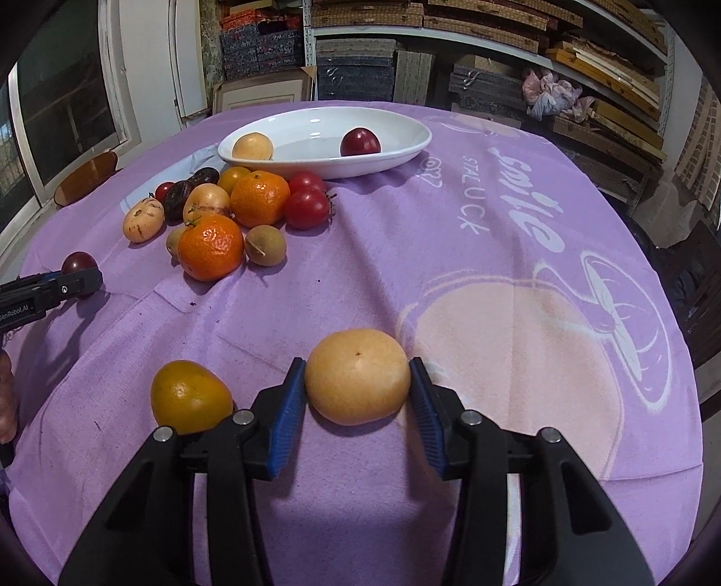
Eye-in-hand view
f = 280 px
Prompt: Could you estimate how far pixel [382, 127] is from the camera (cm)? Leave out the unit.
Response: 34.6

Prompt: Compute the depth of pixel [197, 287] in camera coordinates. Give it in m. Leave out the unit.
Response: 0.168

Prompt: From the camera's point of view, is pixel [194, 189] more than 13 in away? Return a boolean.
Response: False

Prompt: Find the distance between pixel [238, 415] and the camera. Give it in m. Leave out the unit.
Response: 0.074

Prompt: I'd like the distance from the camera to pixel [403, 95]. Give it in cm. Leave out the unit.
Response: 108.9

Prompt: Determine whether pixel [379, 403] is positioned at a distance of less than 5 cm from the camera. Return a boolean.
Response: False

